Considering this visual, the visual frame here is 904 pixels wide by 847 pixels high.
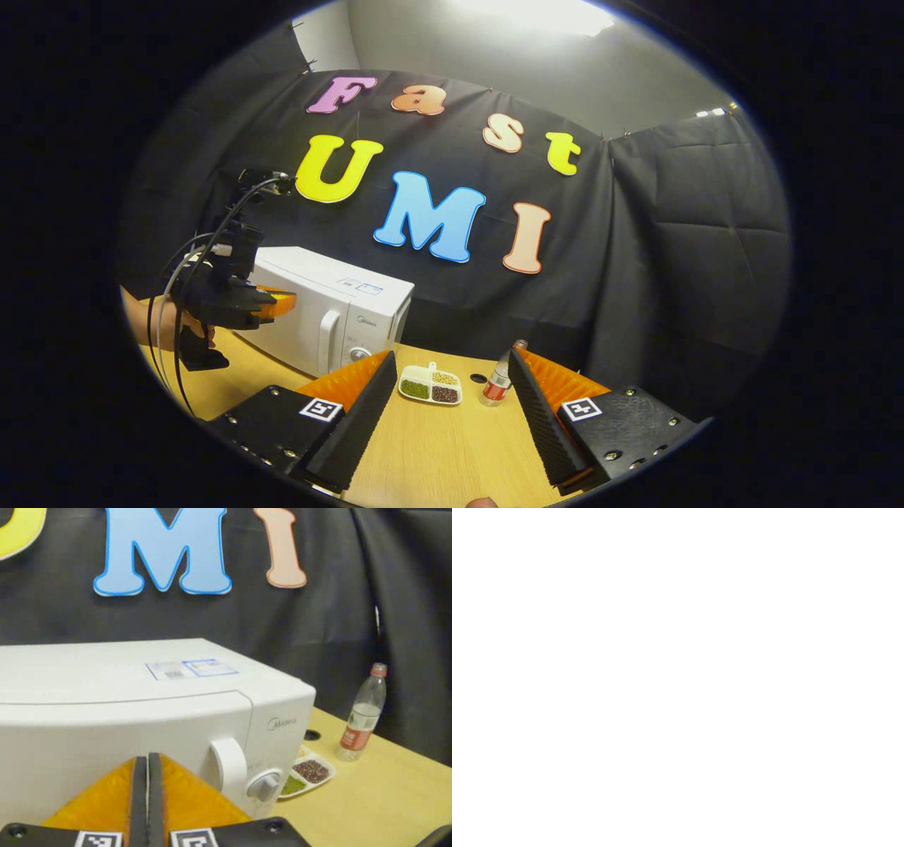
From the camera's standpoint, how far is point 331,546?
0.886 m

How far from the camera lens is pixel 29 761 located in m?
0.146

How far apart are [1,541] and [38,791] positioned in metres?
0.561

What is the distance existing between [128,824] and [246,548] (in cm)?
78.0

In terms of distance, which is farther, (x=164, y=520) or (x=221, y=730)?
(x=164, y=520)

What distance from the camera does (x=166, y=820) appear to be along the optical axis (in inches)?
3.34

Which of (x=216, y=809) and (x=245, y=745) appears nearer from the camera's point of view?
(x=216, y=809)

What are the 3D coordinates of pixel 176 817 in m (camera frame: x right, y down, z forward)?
(-0.014, 0.061, 0.088)

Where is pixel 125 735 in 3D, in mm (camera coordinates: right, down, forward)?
(-67, 47, 174)

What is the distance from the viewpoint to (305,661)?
2.837 feet

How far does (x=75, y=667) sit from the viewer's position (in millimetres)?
262

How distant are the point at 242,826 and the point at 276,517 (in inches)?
37.22

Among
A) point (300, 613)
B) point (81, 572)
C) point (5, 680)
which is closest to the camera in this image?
point (5, 680)

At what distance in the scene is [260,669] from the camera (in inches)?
12.26

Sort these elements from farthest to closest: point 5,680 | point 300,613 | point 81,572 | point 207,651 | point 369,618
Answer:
point 369,618
point 300,613
point 81,572
point 207,651
point 5,680

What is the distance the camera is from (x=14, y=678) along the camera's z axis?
0.202 meters

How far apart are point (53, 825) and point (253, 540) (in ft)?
2.722

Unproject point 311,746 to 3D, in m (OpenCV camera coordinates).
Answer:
(0.216, 0.190, 0.610)

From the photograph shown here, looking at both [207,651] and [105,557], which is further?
[105,557]

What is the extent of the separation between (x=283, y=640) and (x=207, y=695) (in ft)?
2.044

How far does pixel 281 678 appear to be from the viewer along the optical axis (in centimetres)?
28.6

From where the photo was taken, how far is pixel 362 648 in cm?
101.4

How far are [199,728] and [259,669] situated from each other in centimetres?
13.6
